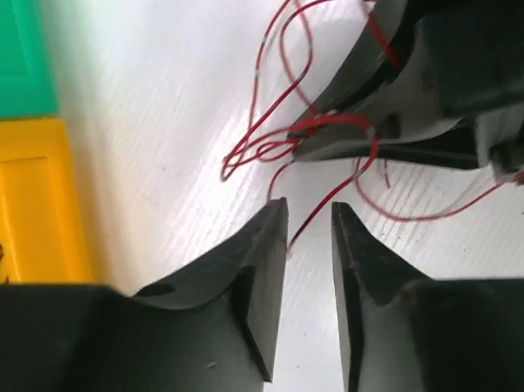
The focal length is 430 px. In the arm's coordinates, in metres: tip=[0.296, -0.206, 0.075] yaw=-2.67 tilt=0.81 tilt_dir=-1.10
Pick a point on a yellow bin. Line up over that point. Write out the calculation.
Yellow bin: pixel (28, 226)
Where the gripper would land: (313, 186)
Error right in the picture ≈ -0.110 m
Error up in the picture ≈ -0.009 m
Picture right, in the arm's axes = (cos(yaw), sin(yaw)) = (cos(-2.67), sin(-2.67)) = (-0.891, -0.454)
Picture up, in the arm's axes = (-sin(yaw), cos(yaw)) = (0.454, -0.891)
Move = error right × picture right + error up × picture up = -0.110 × (-0.891, -0.454) + (-0.009) × (0.454, -0.891) = (0.094, 0.058) m
Goal = tip + move = (0.296, -0.206) + (0.094, 0.058) = (0.390, -0.148) m
Distance to move = √(0.094² + 0.058²) = 0.110 m
Lined up before moving (within 0.02 m)? 0.110 ≥ 0.02, so no
